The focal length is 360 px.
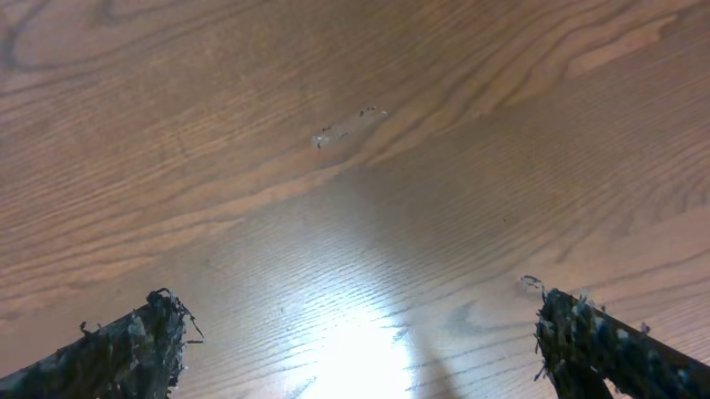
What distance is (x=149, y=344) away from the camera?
0.08m

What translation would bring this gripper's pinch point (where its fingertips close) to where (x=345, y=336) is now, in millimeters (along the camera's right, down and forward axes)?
(-7, 118, 302)

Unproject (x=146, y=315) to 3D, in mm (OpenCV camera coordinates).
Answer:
(-46, 26, 81)

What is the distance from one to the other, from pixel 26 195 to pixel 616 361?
0.51 m

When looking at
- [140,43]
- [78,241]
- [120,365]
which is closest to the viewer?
[120,365]

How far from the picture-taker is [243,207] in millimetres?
381

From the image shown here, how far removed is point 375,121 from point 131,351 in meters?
0.32

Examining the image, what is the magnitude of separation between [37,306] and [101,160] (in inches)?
7.12

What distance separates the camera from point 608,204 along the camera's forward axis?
380 millimetres

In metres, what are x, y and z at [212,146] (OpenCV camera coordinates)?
(-0.145, -0.053, 0.373)

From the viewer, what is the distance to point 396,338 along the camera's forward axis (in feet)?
1.30

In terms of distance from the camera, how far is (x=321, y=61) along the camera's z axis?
1.192ft

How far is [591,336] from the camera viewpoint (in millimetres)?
75

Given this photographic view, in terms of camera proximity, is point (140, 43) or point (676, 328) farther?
point (676, 328)

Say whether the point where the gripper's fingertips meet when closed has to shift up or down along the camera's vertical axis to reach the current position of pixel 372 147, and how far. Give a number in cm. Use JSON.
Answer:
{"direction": "up", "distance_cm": 8.7}

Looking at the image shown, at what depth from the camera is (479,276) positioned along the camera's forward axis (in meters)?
0.39

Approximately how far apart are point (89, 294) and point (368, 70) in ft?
1.27

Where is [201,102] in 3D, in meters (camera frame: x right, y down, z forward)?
(-0.154, -0.098, 0.368)

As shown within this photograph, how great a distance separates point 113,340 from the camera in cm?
7.0

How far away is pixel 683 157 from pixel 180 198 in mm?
531

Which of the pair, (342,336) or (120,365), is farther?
(342,336)

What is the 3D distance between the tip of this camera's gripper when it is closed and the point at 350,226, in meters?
0.29

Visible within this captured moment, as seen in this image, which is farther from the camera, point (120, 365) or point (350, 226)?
point (350, 226)

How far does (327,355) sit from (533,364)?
0.23 meters

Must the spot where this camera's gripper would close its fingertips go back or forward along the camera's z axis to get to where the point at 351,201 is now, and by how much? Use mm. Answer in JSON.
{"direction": "forward", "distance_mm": 285}

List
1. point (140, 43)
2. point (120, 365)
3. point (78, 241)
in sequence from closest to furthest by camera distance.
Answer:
point (120, 365) → point (140, 43) → point (78, 241)

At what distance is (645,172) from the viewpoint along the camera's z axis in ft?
1.23
